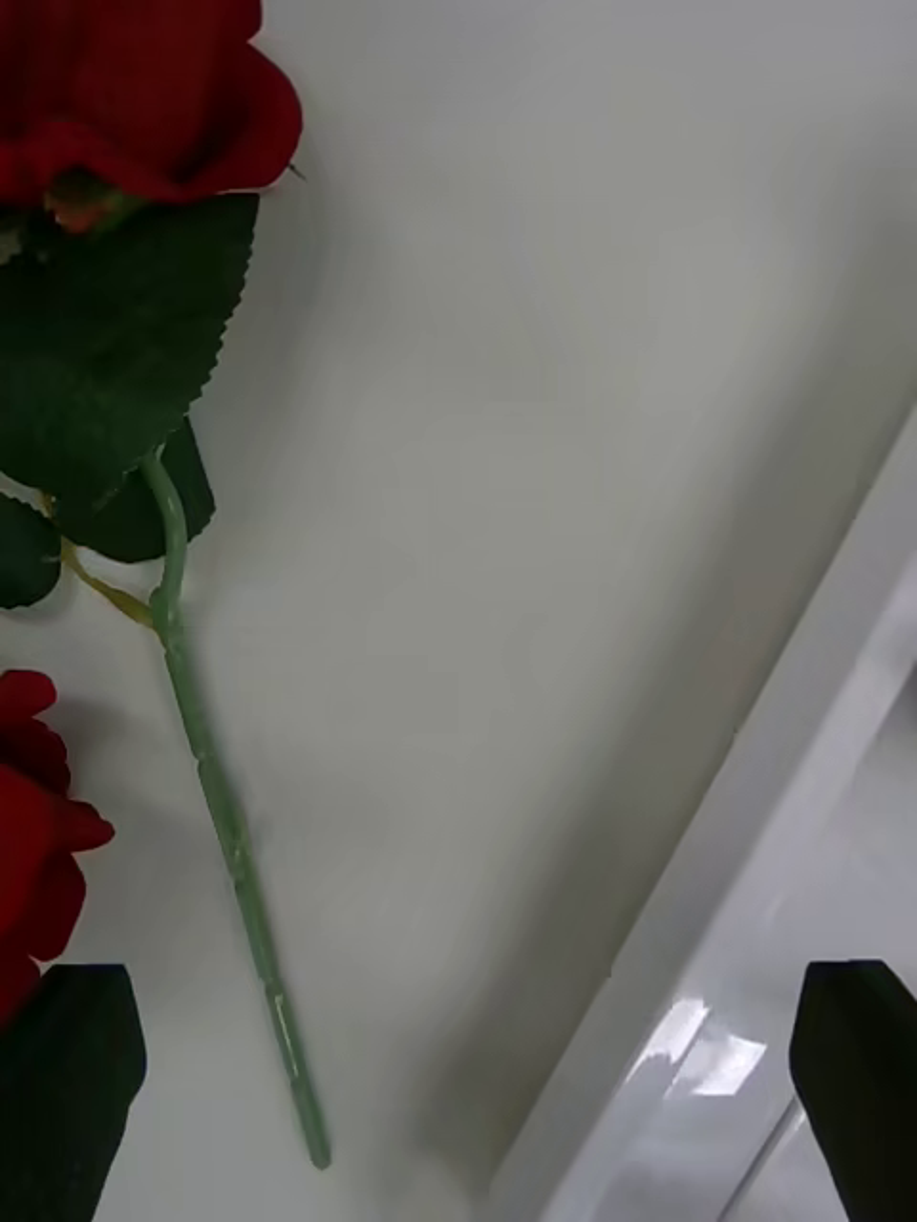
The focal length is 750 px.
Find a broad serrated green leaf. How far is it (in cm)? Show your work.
Location: (90, 358)
Endpoints: (128, 224), (128, 470)
Size in the image = 470 - 224 = 246 px
True size: about 4.6 cm
Distance from the camera = focal length * true size / size in the image = 750 * 4.6 / 246 = 14.0 cm
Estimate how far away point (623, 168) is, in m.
0.163
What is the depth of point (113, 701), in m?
0.183
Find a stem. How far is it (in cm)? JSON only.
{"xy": [228, 816], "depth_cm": 19.1}
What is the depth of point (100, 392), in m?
0.138
